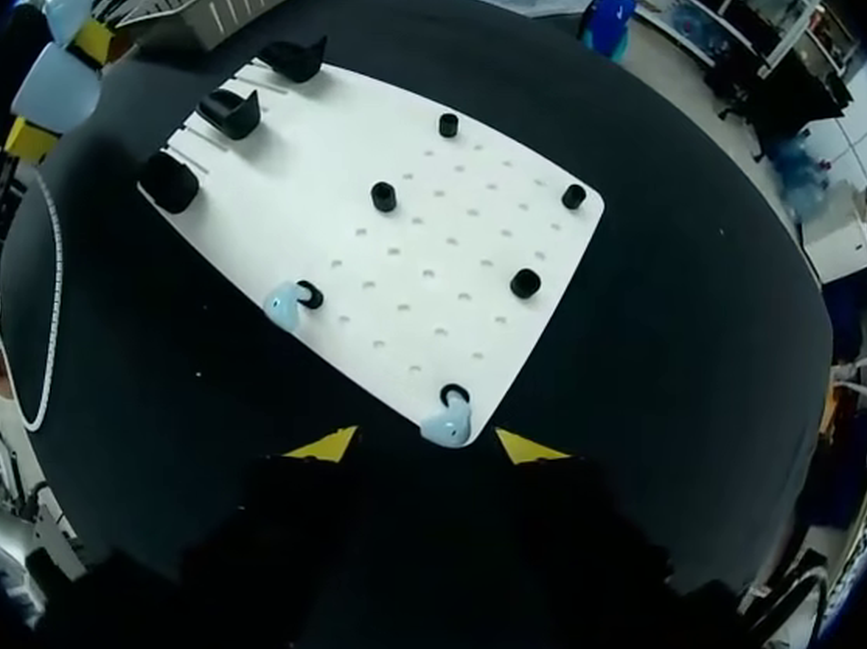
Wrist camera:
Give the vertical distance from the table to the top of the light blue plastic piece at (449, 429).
1.6 inches
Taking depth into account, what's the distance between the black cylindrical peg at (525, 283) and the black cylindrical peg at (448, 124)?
3.8 inches
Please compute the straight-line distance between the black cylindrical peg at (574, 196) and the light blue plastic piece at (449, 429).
5.1 inches
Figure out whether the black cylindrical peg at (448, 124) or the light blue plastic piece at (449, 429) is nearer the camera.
the light blue plastic piece
